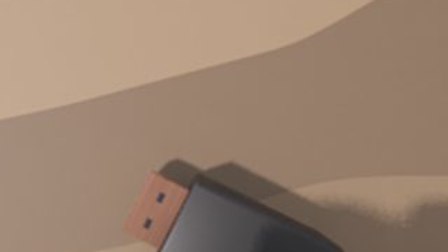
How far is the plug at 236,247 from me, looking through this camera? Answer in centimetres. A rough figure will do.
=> 15 cm
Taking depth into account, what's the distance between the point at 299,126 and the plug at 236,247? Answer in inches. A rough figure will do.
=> 1 in
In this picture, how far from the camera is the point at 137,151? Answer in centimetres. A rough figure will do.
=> 15 cm
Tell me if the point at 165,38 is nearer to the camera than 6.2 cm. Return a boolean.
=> False
